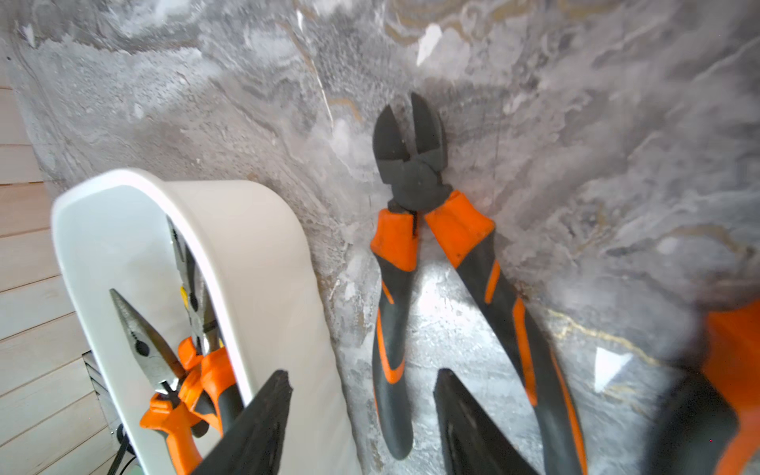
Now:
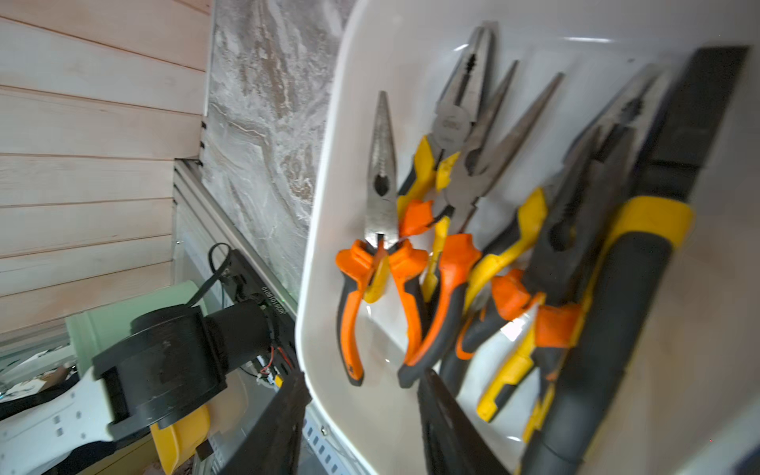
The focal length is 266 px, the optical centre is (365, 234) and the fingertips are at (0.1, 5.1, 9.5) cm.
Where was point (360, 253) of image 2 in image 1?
[157, 404]
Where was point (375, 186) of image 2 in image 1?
[138, 351]
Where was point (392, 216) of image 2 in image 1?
[163, 364]
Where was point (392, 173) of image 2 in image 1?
[146, 336]
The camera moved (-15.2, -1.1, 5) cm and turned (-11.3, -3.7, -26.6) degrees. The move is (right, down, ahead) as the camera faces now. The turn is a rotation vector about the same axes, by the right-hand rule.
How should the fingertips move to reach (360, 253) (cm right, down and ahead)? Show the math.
Match in image 1: (157, 404)
Lens distortion: small
With the camera's turn undone = (157, 404) rotated by (11.3, 3.7, 26.6) degrees = (158, 242)
Shift in x = 158 − 360 = -202 px
Pixels from centre = 158 − 365 = -207 px
Depth = (focal length × move right − pixels from centre × move ahead) / shift = (266 × (-15.2) − (-207) × 5) / (-202) = (-4043.2 − (-1035)) / (-202) = -3008.2 / (-202) = 14.9 cm
Right of the camera = (x − centre x) × depth / focal length = (360 − 365) × 14.9 / 266 = -0.3 cm
Down from the camera = (y − centre y) × depth / focal length = (253 − 234) × 14.9 / 266 = 1.1 cm
From the fingertips = (right, down, depth) − fingertips = (-0.3, 1.1, 14.9) − (0.1, 5.1, 9.5) = (-0.4, -4.0, 5.4) cm
Between the fingers? no
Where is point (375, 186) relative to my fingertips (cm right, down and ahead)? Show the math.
Match in image 1: (138, 351)
Lens distortion: small
With the camera's turn undone = (138, 351) rotated by (11.3, 3.7, 26.6) degrees = (157, 191)
Shift in x = 157 − 375 = -218 px
Pixels from centre = 157 − 365 = -208 px
Depth = (focal length × move right − pixels from centre × move ahead) / shift = (266 × (-15.2) − (-208) × 5) / (-218) = (-4043.2 − (-1040)) / (-218) = -3003.2 / (-218) = 13.8 cm
Right of the camera ≈ 0.5 cm
Down from the camera ≈ -2.3 cm
From the fingertips = (right, down, depth) − fingertips = (0.5, -2.3, 13.8) − (0.1, 5.1, 9.5) = (0.4, -7.4, 4.3) cm
Between the fingers? no
